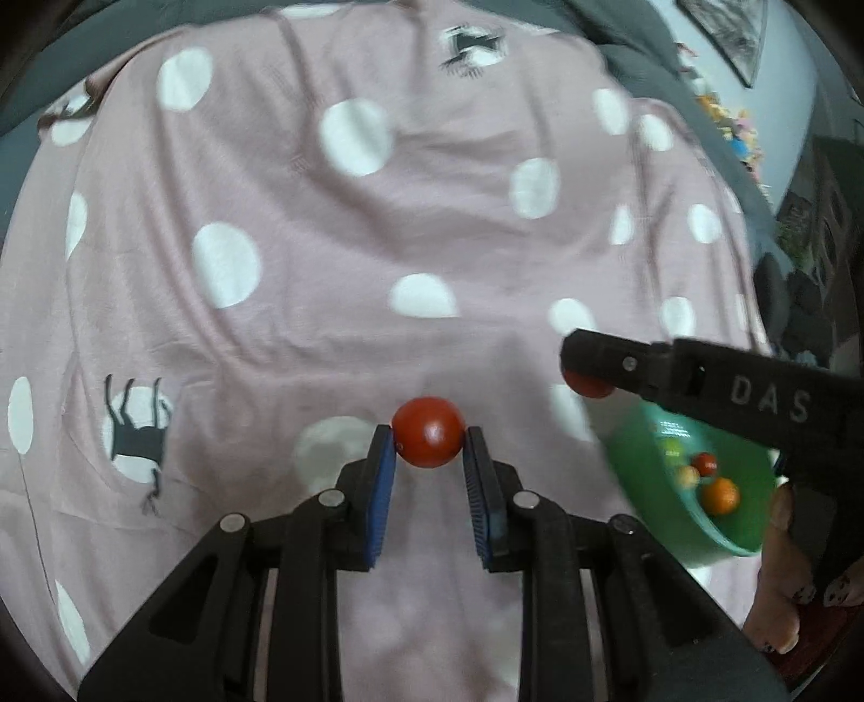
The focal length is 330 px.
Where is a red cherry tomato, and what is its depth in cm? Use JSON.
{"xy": [428, 432], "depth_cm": 12.8}
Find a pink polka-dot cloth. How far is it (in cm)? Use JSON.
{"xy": [335, 260], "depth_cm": 29.0}
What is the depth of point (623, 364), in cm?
11.6
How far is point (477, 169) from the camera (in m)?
0.288
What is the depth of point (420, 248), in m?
0.318
